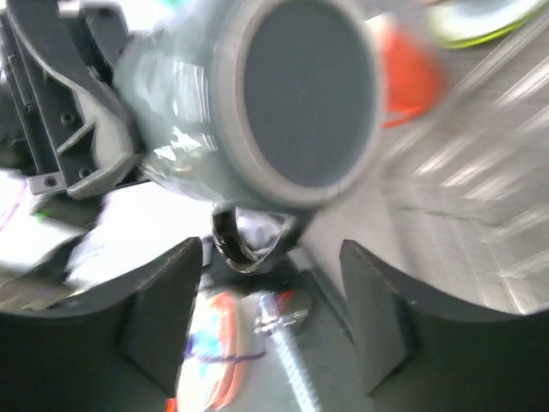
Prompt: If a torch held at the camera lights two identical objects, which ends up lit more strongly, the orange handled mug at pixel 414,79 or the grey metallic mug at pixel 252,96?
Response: The grey metallic mug.

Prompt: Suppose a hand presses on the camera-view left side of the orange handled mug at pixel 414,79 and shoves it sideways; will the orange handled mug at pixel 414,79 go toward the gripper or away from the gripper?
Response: Away from the gripper.

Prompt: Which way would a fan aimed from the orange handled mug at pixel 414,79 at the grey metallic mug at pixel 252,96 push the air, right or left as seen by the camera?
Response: Left.

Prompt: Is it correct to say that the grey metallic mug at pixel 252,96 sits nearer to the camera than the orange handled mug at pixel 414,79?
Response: Yes.

